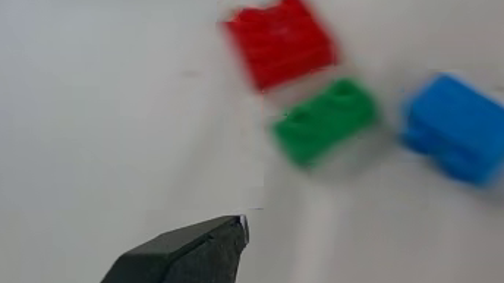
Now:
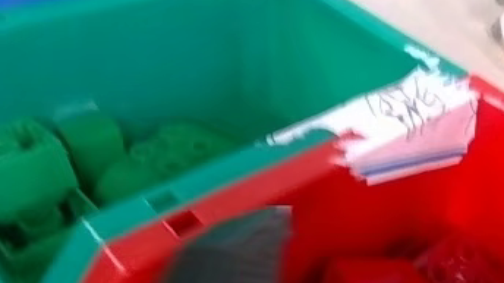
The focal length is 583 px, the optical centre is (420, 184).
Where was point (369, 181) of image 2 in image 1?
out of view
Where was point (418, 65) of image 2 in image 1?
out of view
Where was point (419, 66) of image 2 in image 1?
out of view
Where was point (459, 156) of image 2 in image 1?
out of view
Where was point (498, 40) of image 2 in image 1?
out of view
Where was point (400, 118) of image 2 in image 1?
out of view
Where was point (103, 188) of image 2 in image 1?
out of view
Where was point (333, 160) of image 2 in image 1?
out of view
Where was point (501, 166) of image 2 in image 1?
out of view
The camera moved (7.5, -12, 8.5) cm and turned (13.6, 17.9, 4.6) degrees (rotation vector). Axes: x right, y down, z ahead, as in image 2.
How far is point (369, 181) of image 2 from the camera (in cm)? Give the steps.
In image 1: out of view, so can't triangulate
Depth by eye ≈ 17.7 cm
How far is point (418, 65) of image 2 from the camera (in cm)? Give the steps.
In image 1: out of view, so can't triangulate
Depth by eye ≈ 21.3 cm
